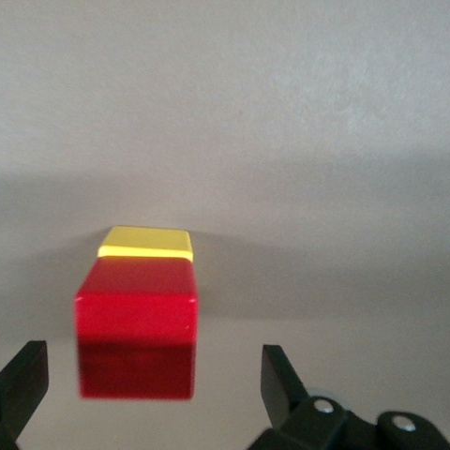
**how far is it the yellow cube at pixel (146,241) to the red cube at pixel (136,318)
Measure in mm. Tell me briefly.**
70 mm

**Please work out how wide the red cube at pixel (136,318) is. Measure in mm. Tell me briefly.**
49 mm wide.

**Do you think the red cube at pixel (136,318) or the yellow cube at pixel (146,241) is closer to the camera? Tell me briefly.**
The red cube is nearer.

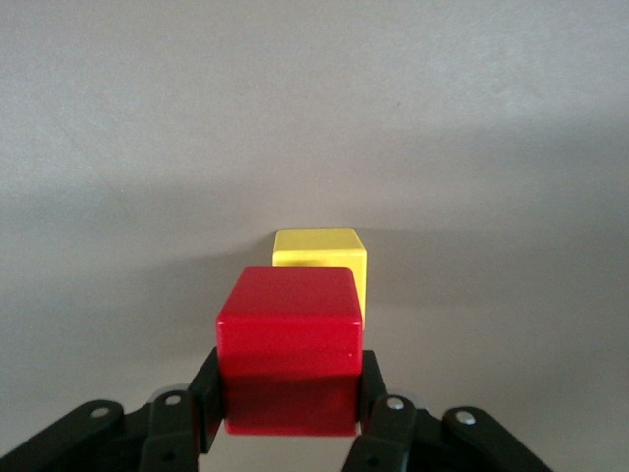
**how far is it the red block at pixel (287,349) to the yellow cube at pixel (319,259)
Measure in mm. Tell me briefly.**
82 mm

**Please work out how wide the red block at pixel (287,349) is. Measure in mm. Tell me briefly.**
51 mm wide.

**Do you think the yellow cube at pixel (319,259) or the red block at pixel (287,349) is closer to the camera? Tell me briefly.**
The red block is nearer.

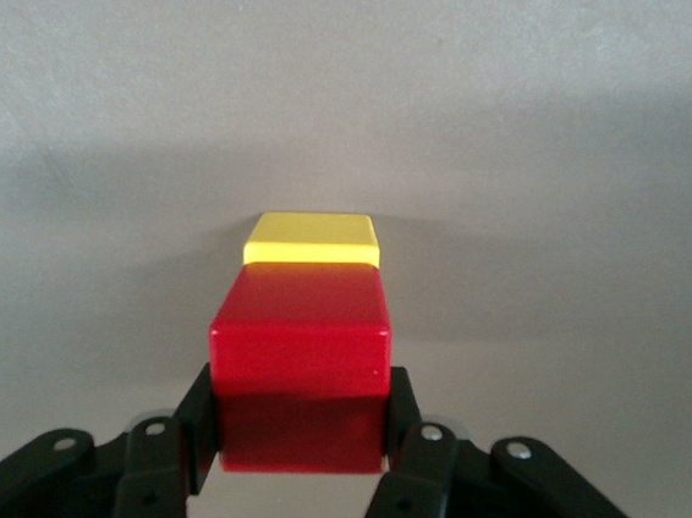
**how far is it the yellow block at pixel (312,237) to the red block at pixel (298,348)
Measure in mm. Tell me briefly.**
65 mm

**Do you think the red block at pixel (298,348) or the yellow block at pixel (312,237) is closer to the camera? Tell me briefly.**
The red block is nearer.

